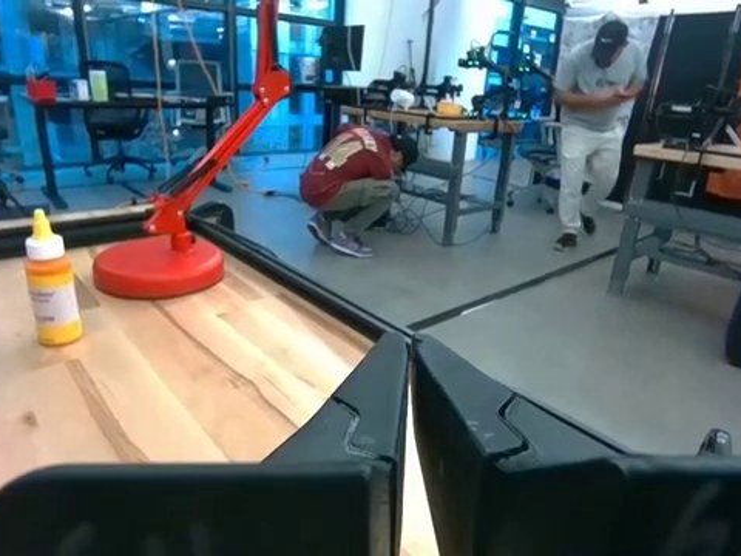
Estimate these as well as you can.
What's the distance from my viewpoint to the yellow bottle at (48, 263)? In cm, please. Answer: ~42.5 cm
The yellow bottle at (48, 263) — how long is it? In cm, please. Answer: ~12.0 cm
